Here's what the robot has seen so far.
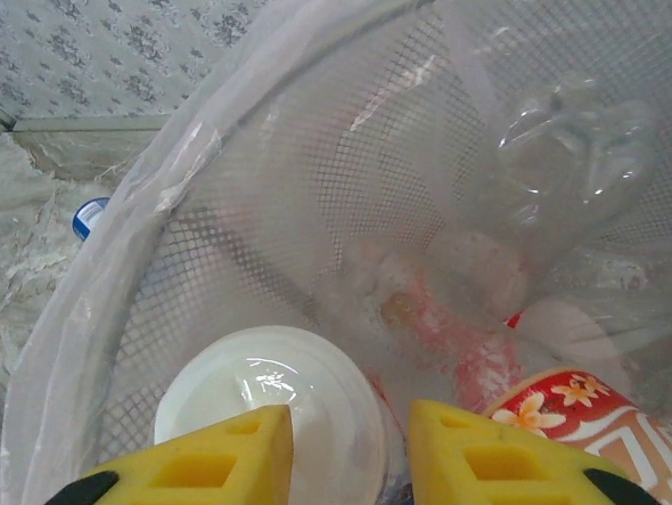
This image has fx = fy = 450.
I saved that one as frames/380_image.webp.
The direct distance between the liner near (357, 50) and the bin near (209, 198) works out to sixty-eight millimetres.
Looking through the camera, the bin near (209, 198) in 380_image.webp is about one hundred thirty-seven millimetres away.
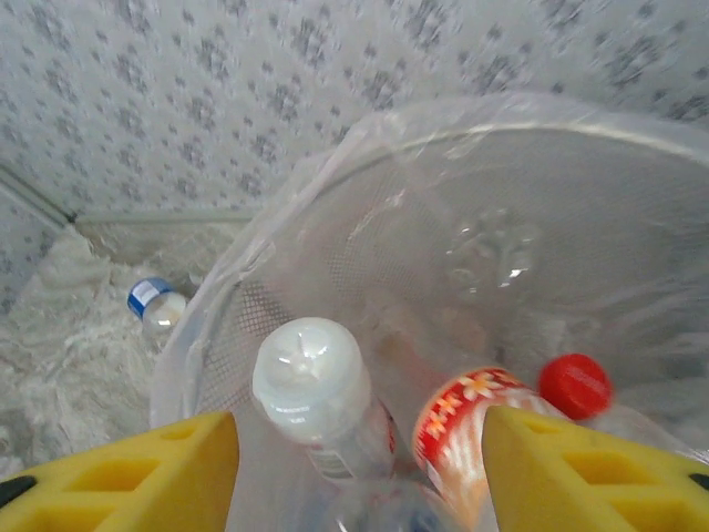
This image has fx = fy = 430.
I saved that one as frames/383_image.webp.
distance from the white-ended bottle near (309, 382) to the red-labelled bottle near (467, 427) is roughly seventy millimetres
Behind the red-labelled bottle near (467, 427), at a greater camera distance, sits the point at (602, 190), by fifty millimetres.
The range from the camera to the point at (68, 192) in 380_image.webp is five hundred eighty-four millimetres.
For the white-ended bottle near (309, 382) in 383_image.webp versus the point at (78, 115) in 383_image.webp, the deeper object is the point at (78, 115) in 383_image.webp.
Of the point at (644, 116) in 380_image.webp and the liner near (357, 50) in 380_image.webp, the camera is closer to the liner near (357, 50) in 380_image.webp.
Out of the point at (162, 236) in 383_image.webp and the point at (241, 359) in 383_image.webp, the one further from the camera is the point at (162, 236) in 383_image.webp.
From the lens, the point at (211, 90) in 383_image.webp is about five hundred one millimetres away.
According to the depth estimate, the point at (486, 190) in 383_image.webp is two hundred fifty-two millimetres from the camera.
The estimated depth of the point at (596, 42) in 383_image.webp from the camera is three hundred seventy-two millimetres.
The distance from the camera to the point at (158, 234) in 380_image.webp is one hundred twenty-nine millimetres.
